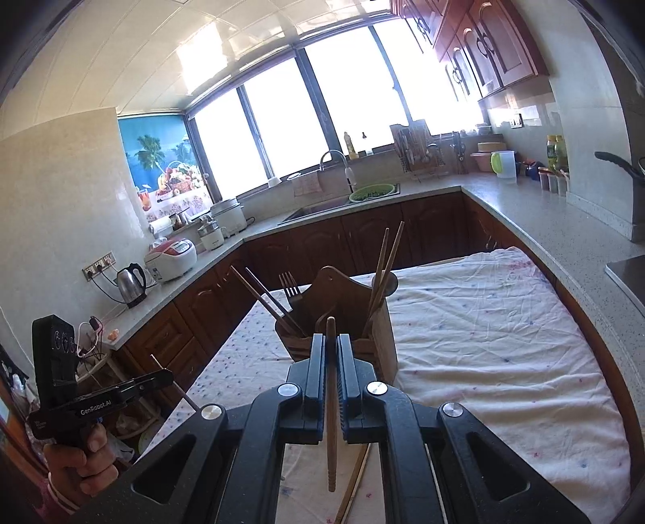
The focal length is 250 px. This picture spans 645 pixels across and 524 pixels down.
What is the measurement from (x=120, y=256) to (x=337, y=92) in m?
2.03

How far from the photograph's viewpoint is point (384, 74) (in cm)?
144.8

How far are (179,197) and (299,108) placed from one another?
1319mm

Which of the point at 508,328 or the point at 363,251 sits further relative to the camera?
the point at 363,251

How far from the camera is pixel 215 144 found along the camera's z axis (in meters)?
2.07

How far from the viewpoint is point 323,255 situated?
1.54 m

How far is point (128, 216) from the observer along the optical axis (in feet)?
4.20

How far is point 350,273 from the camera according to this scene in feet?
5.08

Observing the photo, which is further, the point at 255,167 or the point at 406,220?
the point at 255,167

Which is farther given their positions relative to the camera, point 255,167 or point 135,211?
point 255,167

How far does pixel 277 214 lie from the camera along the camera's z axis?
6.824 ft

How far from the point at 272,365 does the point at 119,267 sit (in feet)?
4.78

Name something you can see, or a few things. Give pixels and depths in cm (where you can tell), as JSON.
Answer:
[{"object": "fork", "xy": [290, 287], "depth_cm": 37.6}, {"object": "wooden chopstick", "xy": [331, 403]}]

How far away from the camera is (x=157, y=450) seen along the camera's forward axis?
0.04m

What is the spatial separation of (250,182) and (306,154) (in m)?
0.63

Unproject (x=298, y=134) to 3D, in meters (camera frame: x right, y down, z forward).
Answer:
(-0.256, -1.229, 1.885)

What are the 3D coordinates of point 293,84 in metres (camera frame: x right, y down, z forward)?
(-0.298, -1.657, 1.660)

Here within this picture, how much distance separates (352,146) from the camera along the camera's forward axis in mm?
1665
